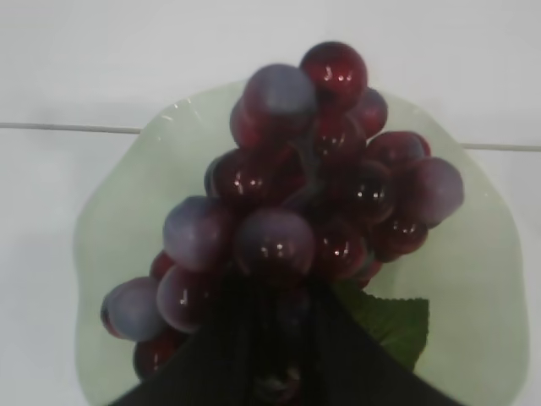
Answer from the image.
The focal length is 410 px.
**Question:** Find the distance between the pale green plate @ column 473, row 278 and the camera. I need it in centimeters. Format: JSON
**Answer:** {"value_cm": 25.5}

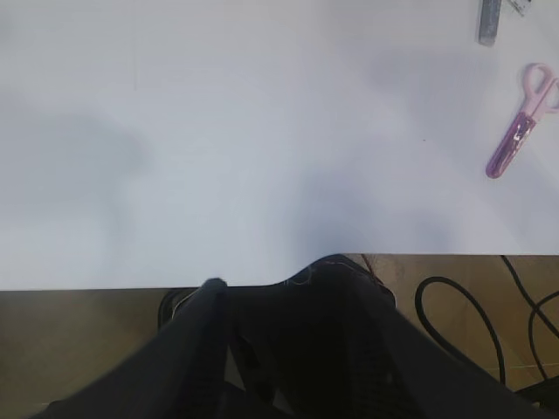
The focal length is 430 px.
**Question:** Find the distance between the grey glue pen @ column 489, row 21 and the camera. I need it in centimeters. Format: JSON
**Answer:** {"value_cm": 39.0}

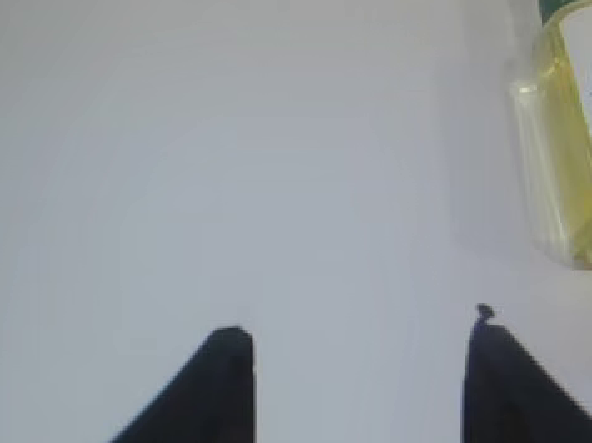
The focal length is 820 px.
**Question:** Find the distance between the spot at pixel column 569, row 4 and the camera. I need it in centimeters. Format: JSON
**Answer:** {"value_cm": 44.5}

